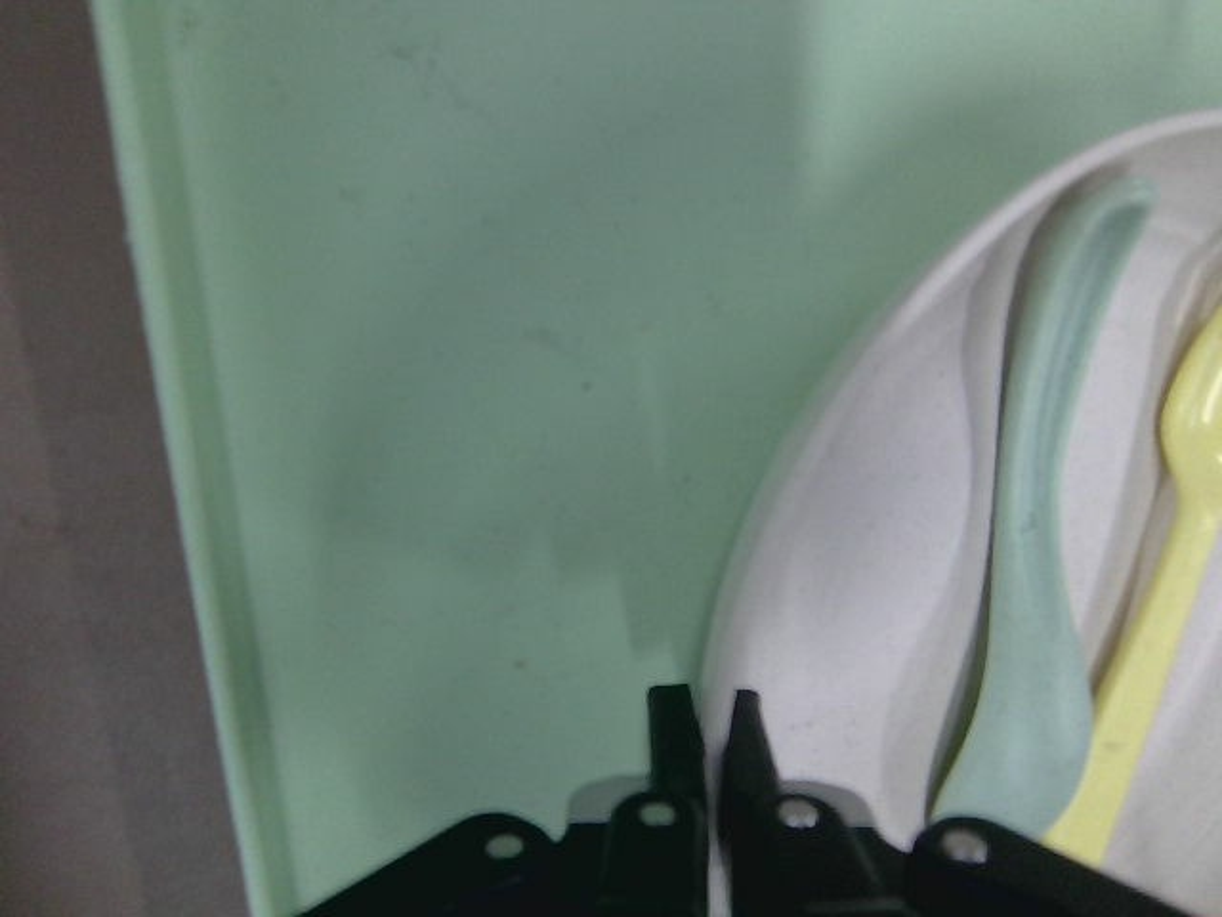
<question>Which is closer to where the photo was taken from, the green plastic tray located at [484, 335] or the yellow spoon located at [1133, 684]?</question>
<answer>The green plastic tray.</answer>
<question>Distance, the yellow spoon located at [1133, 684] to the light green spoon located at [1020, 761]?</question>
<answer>0.032 m.</answer>
